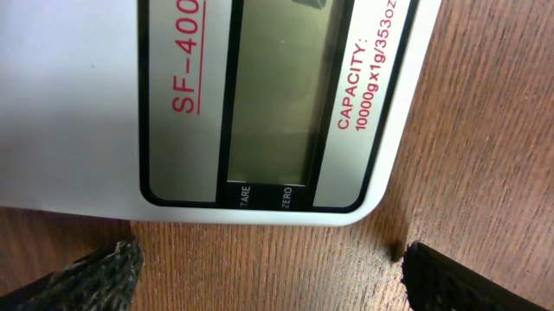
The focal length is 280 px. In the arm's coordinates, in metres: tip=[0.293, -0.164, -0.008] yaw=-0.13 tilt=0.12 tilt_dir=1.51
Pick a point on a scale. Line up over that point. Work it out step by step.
Scale: at (241, 132)
Spot straight below the gripper: (275, 249)
Offset right in the picture ≈ -0.007 m
Offset up in the picture ≈ 0.046 m
Picture right, in the arm's axes = (cos(yaw), sin(yaw)) = (cos(-0.13), sin(-0.13)) = (0.992, -0.130)
Picture up, in the arm's axes = (-sin(yaw), cos(yaw)) = (0.130, 0.992)
Move = offset right * picture right + offset up * picture up = -0.007 * (0.992, -0.130) + 0.046 * (0.130, 0.992) = (-0.001, 0.047) m
Target = tip + move = (0.293, -0.164) + (-0.001, 0.047) = (0.292, -0.117) m
Distance to move = sqrt((-0.001)^2 + 0.047^2) = 0.047 m
Lined up already (within 0.02 m)? 0.047 >= 0.02, so no
